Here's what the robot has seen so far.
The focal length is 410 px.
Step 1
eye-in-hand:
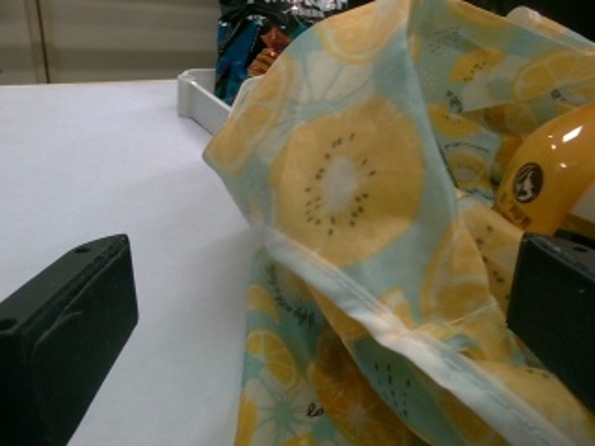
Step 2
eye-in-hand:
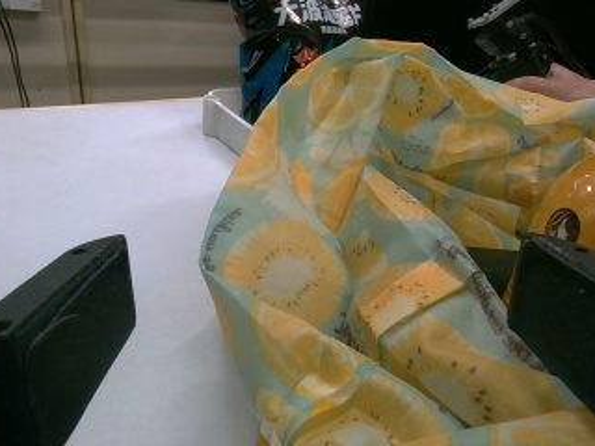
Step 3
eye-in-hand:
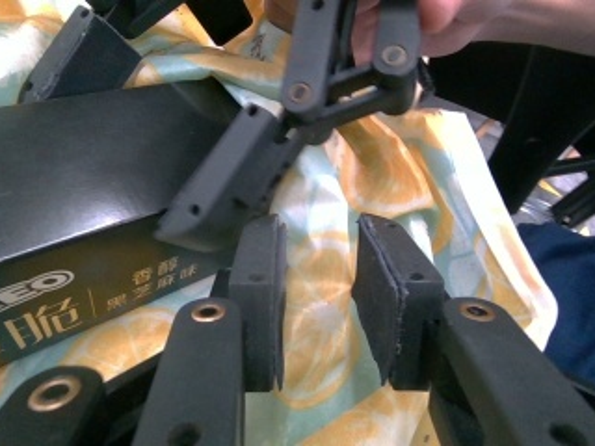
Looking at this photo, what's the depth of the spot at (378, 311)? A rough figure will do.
I'd say 0.09 m.

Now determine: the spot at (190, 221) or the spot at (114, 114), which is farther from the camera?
Probably the spot at (114, 114).

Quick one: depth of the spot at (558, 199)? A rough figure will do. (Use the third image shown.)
The depth is 1.42 m.

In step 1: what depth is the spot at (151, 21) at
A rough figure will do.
Its depth is about 1.47 m.

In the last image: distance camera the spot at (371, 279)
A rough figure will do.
Around 0.09 m.

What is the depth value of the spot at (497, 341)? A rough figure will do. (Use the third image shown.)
The spot at (497, 341) sits about 0.06 m away.

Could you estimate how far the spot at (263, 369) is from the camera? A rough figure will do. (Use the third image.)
Its depth is about 0.08 m.

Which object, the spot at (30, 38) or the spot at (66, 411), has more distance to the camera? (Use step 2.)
The spot at (30, 38), by depth.

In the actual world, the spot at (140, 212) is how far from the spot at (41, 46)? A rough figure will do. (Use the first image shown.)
That's roughly 1.35 m.

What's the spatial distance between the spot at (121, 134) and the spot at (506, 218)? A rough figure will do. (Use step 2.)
Close to 0.32 m.

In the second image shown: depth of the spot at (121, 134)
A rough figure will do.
0.37 m from the camera.

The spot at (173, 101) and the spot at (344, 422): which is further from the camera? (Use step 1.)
I think the spot at (173, 101).

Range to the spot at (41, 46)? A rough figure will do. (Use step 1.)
Maybe 1.25 m.

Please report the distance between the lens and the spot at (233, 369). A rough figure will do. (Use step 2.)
It's 0.18 m away.

